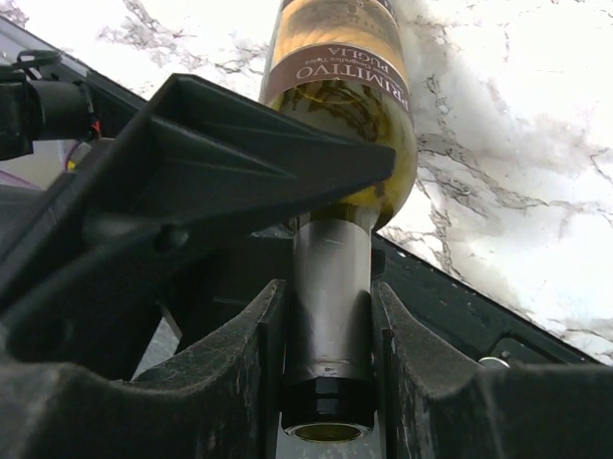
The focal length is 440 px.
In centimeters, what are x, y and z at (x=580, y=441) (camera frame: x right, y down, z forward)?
(1.9, 1.5, 2.9)

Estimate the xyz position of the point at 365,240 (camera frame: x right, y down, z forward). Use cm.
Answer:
(2.1, 0.4, 15.2)

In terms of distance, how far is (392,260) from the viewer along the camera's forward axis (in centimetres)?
35.5

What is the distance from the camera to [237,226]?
12.7 centimetres

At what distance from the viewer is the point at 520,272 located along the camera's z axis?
0.978 ft

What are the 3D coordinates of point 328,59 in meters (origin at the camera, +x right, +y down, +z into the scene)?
(0.009, -0.064, 0.164)

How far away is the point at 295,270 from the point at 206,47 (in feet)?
1.10

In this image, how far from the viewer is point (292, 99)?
16.4 cm

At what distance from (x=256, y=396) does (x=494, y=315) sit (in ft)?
0.87

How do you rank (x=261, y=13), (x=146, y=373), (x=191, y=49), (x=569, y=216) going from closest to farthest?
(x=146, y=373), (x=569, y=216), (x=261, y=13), (x=191, y=49)

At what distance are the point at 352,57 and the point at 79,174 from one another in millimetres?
102

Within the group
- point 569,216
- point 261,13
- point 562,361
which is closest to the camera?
point 569,216

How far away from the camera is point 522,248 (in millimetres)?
294

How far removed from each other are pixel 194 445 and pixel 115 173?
0.284 ft

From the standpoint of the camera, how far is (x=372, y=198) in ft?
0.52

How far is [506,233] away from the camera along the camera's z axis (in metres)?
0.30

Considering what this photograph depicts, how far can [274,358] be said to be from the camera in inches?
4.70

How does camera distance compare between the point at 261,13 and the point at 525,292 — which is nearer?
the point at 525,292

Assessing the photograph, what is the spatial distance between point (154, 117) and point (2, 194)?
0.221ft

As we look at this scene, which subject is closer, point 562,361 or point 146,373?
point 146,373

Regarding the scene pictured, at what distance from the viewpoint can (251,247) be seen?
0.659ft

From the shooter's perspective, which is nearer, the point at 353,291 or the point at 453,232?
the point at 353,291

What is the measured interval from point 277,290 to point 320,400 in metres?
0.03
